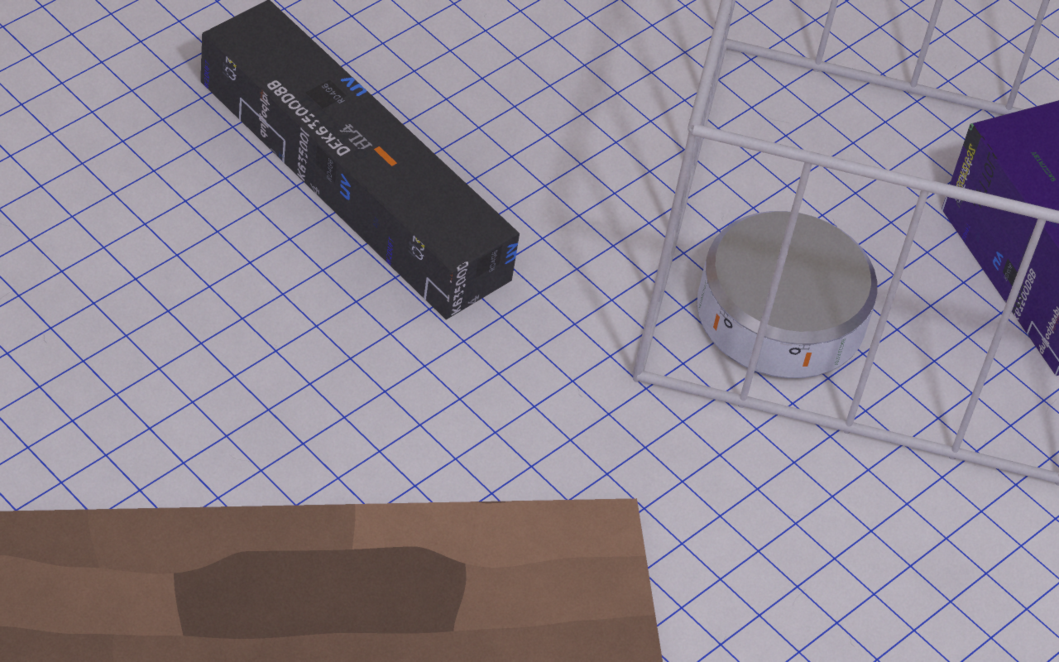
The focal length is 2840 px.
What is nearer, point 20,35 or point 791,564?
point 791,564

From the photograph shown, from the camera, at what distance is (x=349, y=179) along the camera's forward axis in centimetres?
139.2

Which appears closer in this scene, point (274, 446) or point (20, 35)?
point (274, 446)

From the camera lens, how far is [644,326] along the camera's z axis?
134.3 cm

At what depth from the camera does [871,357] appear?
52.08 inches

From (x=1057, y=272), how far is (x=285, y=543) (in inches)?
15.66

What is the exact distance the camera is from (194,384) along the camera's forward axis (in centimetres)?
134.2

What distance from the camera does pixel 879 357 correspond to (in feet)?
4.594

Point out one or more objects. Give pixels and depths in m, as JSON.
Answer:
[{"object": "can", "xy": [804, 301], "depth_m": 1.371}]

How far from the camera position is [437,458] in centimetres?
133.1

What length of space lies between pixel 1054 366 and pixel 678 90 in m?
0.252

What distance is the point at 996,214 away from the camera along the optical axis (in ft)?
4.651

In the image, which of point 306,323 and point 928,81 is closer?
point 306,323

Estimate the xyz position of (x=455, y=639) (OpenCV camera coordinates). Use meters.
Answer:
(-0.033, 0.137, 1.264)

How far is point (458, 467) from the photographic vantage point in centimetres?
132.8

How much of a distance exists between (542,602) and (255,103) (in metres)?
0.315

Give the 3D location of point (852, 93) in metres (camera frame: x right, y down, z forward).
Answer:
(0.172, -0.126, 1.516)

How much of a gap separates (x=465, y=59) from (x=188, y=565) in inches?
14.01
